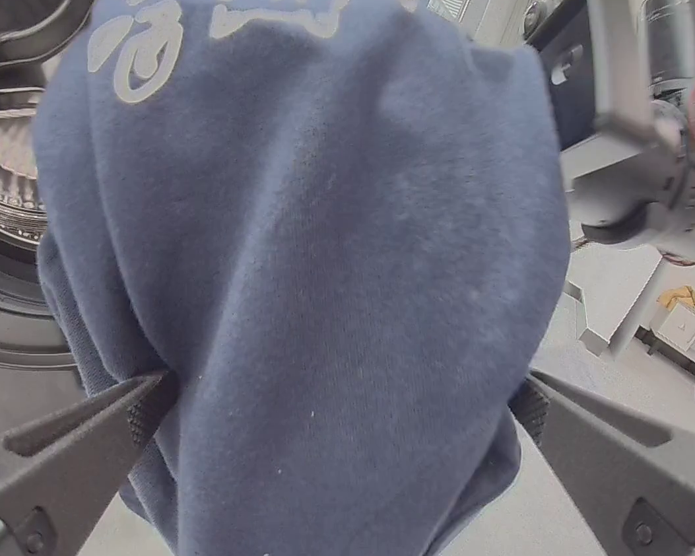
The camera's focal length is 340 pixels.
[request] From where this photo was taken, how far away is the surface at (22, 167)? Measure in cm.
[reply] 33.4 centimetres.
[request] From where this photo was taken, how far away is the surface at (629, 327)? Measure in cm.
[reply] 144.5 centimetres.
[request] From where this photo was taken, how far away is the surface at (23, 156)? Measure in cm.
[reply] 33.2 centimetres.
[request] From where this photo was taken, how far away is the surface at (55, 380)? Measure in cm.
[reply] 26.9 centimetres.
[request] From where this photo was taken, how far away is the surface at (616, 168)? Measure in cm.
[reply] 8.4 centimetres.
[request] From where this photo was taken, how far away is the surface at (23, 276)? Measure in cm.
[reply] 21.5 centimetres.
